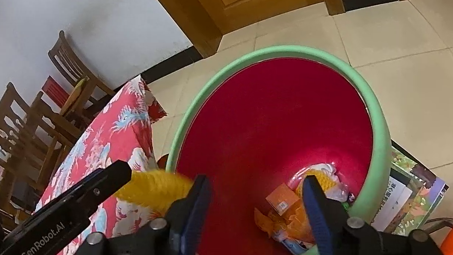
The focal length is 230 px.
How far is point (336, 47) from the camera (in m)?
1.00
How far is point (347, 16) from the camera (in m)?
1.09
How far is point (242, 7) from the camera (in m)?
1.39
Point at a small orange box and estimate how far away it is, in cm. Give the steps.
Position in the image: (282, 198)
Opposite edges: (273, 208), (292, 191)
Size in pixels = sqrt((292 - 273)^2 + (208 - 191)^2) = 25 px
Actual size ≈ 4.4 cm
Depth = focal length * actual size / size in pixels = 230 * 4.4 / 25 = 40.5 cm
